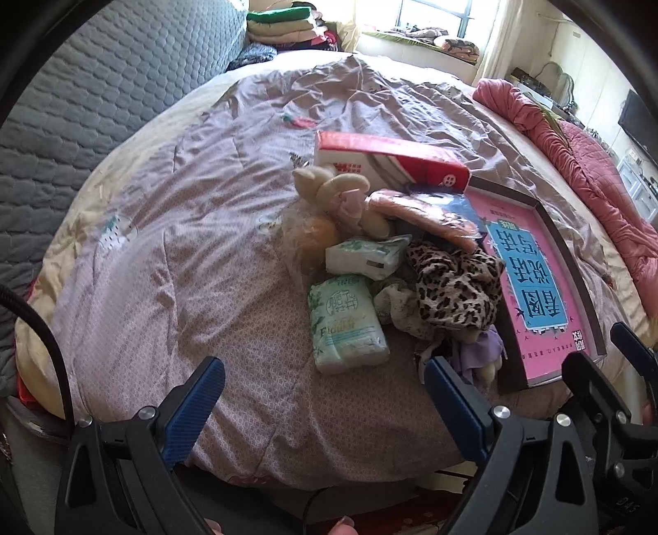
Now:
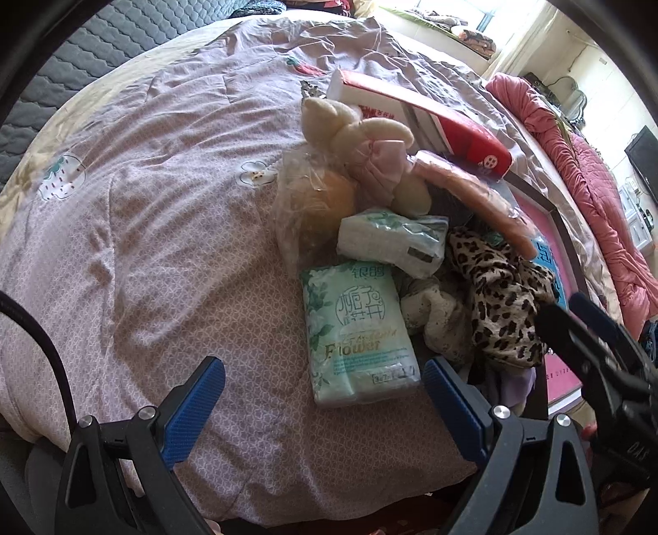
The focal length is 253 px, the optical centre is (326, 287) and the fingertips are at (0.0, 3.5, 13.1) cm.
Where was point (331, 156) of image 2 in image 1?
[317, 206]
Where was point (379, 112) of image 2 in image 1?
[349, 165]
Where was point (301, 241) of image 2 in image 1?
[302, 267]
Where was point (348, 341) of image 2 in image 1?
[333, 324]
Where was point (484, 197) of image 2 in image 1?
[421, 215]
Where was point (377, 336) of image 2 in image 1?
[352, 319]
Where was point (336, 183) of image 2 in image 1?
[321, 226]
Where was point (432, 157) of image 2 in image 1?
[383, 195]
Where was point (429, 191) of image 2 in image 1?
[385, 219]
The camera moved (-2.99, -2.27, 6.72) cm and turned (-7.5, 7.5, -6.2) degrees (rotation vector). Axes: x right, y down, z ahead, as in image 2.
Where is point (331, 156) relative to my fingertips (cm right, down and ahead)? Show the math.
Same point in image 1: (317, 206)
Lens distortion: small
Corrected for the turn = (317, 206) rotated by (7.5, -7.5, 6.2) degrees = (293, 164)
Parallax in x = 293 - 331 = -38 px
Pixels from centre = 293 - 326 = -33 px
Depth = (focal length * move right - pixels from centre * move ahead) / parallax = (253 * (-2.99) - (-33) * 6.72) / (-38) = (-756.47 - (-221.76)) / (-38) = -534.71 / (-38) = 14.1 cm
Right of the camera: about 0.3 cm
Down from the camera: about -8.1 cm
Offset = (right, down, depth) - fingertips = (0.3, -8.1, 14.1) - (0.0, 3.5, 13.1) = (0.3, -11.6, 1.0) cm
Between the fingers? no
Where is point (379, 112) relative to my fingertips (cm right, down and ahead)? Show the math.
Same point in image 1: (349, 165)
Lens distortion: too large to triangulate
Depth by eye: about 15.0 cm
Right of the camera: about 3.9 cm
Down from the camera: about -12.8 cm
Offset = (right, down, depth) - fingertips = (3.9, -12.8, 15.0) - (0.0, 3.5, 13.1) = (3.9, -16.3, 1.9) cm
Between the fingers? no
